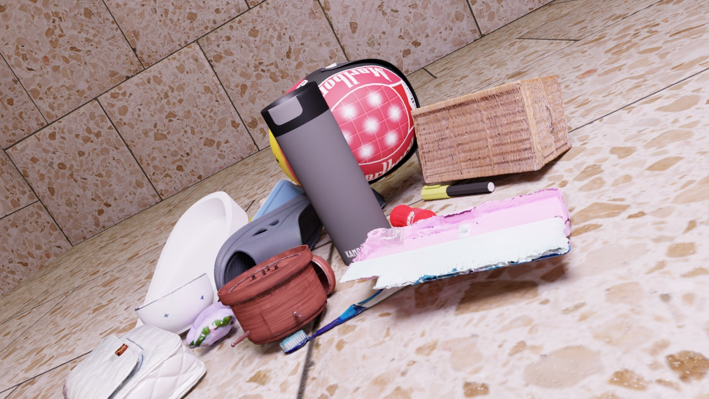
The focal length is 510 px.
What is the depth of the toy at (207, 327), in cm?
69.3
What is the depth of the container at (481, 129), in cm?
72.4
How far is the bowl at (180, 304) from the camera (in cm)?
75.9
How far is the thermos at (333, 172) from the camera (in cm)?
68.4
